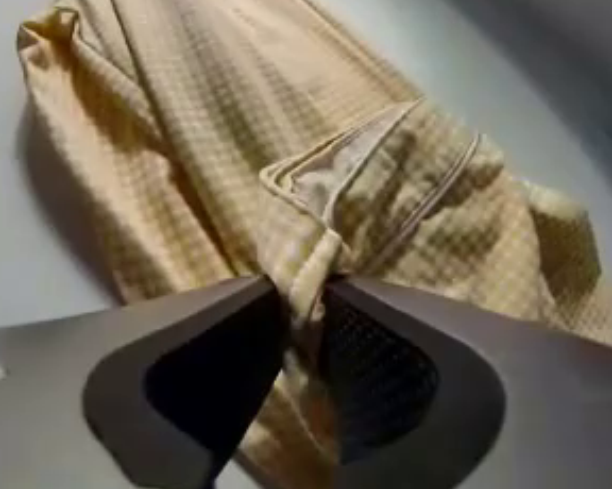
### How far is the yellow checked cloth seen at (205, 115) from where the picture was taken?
Roughly 144mm.

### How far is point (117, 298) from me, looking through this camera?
Roughly 150mm.

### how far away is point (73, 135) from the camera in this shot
Roughly 136mm.

